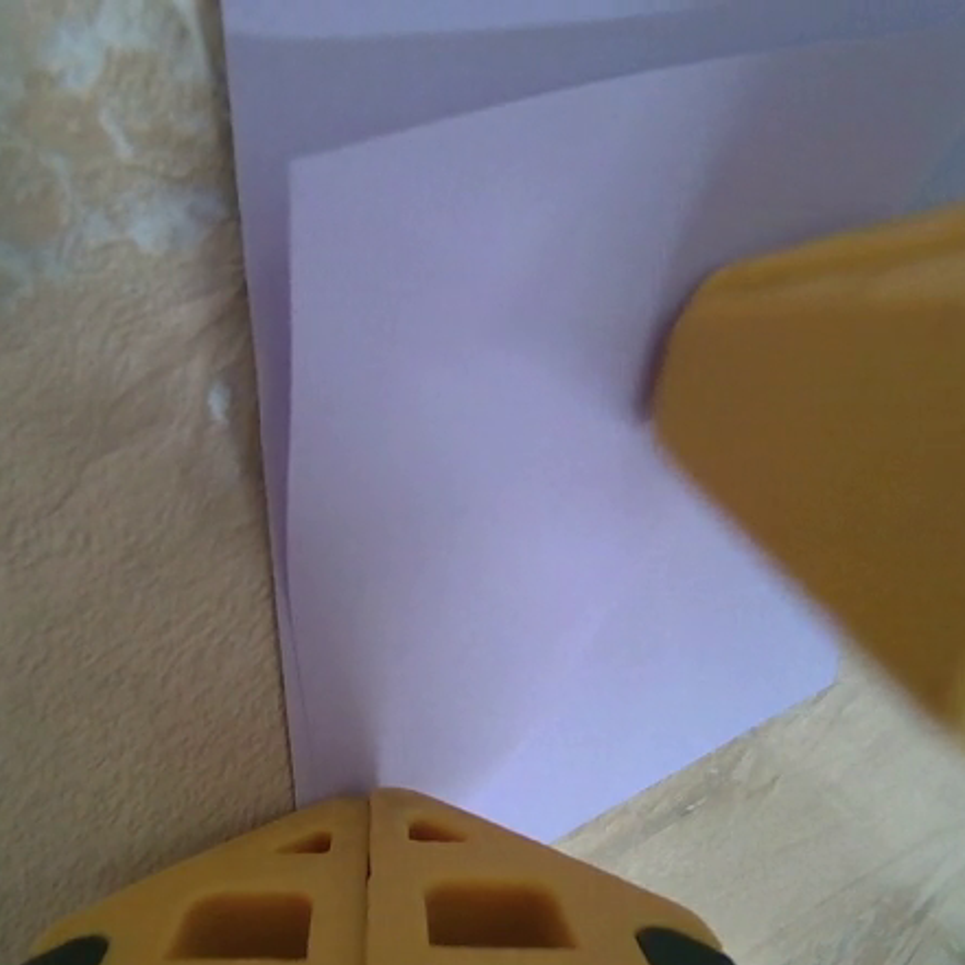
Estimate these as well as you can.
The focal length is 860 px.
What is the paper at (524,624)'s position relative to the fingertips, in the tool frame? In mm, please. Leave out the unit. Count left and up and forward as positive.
[-17, +21, +10]
